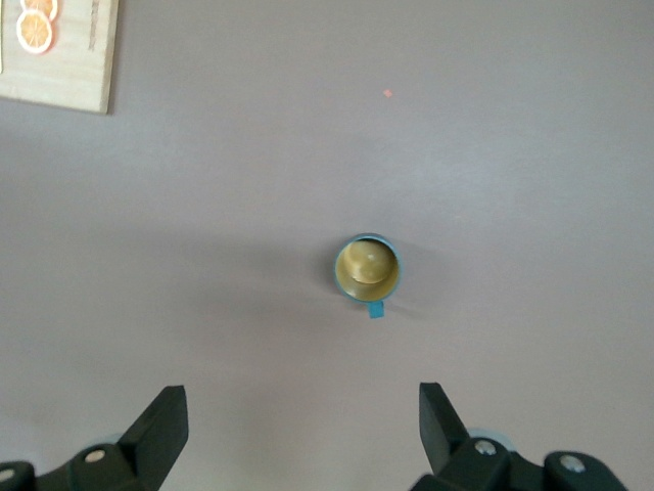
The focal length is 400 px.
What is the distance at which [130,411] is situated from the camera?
2.100ft

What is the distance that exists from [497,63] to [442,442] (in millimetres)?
533

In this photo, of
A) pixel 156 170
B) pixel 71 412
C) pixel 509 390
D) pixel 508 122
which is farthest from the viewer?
pixel 71 412

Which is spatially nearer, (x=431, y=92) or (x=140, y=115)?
(x=431, y=92)

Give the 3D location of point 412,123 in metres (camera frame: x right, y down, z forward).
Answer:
(0.113, -0.169, 0.538)

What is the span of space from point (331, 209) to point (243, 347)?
0.817 feet

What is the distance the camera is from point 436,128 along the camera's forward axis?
0.535 metres

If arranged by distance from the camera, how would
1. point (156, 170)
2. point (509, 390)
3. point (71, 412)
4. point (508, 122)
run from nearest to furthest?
point (508, 122) < point (509, 390) < point (156, 170) < point (71, 412)

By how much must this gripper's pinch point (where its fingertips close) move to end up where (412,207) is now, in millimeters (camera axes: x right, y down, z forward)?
(126, -115, 386)

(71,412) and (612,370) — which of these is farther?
(71,412)

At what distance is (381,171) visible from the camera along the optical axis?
0.550m

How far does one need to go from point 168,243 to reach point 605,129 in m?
0.629

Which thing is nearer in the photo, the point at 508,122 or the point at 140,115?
the point at 508,122

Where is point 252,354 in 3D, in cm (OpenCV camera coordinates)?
(-11.7, 16.3, 60.2)

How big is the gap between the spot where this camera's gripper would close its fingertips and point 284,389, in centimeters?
46.7

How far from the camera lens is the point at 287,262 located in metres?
0.581

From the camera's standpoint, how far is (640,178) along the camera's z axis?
50.7 cm

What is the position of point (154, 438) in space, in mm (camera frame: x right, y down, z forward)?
(-54, 59, 122)

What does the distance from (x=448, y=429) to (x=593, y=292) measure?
52.2cm

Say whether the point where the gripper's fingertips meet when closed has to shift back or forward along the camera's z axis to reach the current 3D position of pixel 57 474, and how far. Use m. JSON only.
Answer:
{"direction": "back", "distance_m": 0.058}

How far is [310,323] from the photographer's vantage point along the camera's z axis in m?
0.585

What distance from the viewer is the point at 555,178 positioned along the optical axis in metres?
0.521

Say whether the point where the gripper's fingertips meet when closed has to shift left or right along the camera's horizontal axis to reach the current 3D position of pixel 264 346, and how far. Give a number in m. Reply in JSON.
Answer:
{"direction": "left", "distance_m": 0.088}

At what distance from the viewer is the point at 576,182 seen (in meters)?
0.518

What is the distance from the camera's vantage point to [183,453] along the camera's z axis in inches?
24.99

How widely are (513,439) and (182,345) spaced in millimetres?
511

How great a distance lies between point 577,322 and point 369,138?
38.0cm
